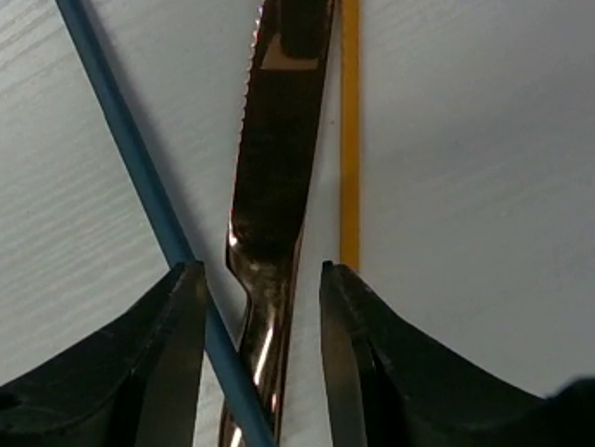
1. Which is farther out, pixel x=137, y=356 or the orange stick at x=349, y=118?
the orange stick at x=349, y=118
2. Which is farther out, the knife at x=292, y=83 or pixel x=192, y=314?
the knife at x=292, y=83
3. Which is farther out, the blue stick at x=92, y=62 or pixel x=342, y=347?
the blue stick at x=92, y=62
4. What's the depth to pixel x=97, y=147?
17.2 cm from the camera.
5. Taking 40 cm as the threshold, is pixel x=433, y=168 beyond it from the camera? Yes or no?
No
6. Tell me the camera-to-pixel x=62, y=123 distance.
Maybe 17.0 cm.
